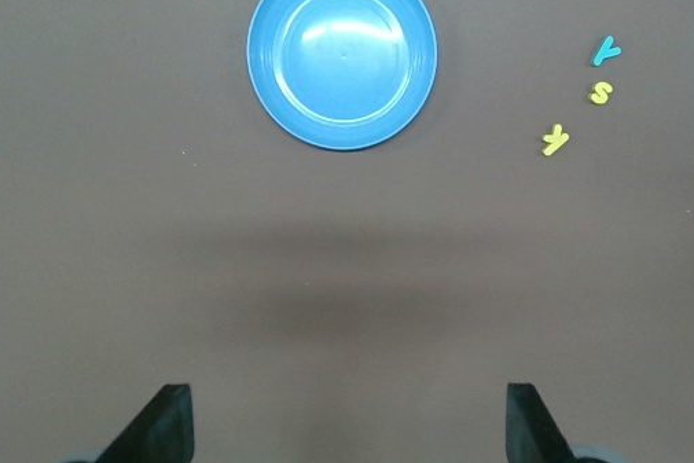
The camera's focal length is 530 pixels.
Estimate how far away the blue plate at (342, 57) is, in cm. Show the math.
Real size ≈ 19.7 cm
Edge pixels: (248, 52), (436, 52)
Size in the image = 436 − 248 = 188 px
Distance = focal length × real size ÷ size in the image = 530 × 19.7 ÷ 188 = 55.5 cm
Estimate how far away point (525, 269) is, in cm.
63.3
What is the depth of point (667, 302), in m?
0.648
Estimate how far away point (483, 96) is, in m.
0.594
